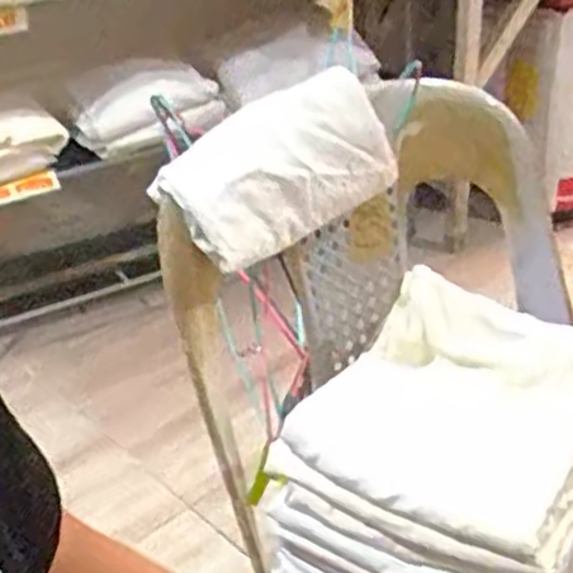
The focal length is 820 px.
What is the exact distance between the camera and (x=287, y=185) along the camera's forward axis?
64.2cm

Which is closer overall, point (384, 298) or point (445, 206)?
point (384, 298)

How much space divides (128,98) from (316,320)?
1.148 meters

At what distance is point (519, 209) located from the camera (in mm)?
775

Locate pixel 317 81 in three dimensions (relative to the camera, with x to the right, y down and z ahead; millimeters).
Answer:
(25, -166, 669)

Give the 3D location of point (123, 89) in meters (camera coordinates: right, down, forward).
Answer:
(-0.352, -0.427, 1.759)

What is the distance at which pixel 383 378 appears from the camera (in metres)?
0.645

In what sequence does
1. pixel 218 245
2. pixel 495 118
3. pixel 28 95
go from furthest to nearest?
pixel 28 95 > pixel 495 118 > pixel 218 245

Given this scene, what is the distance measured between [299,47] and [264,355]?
1038mm

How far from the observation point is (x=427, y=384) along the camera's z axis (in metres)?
0.645

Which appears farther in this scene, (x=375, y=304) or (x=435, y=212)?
(x=435, y=212)

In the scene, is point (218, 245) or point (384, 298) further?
point (384, 298)

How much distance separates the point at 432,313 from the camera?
0.688 metres

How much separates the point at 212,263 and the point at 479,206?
1661mm

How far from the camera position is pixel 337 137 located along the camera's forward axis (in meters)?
0.665

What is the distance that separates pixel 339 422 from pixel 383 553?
9.2cm

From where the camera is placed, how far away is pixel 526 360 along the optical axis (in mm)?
659

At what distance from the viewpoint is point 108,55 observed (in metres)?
1.775

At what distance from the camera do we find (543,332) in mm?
680

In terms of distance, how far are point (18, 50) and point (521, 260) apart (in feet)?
4.165

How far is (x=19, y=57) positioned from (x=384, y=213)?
1217 millimetres

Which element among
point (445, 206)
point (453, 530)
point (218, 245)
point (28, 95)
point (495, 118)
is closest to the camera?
point (453, 530)

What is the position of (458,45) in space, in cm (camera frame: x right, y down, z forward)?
(39.7, -55.9, 192.3)
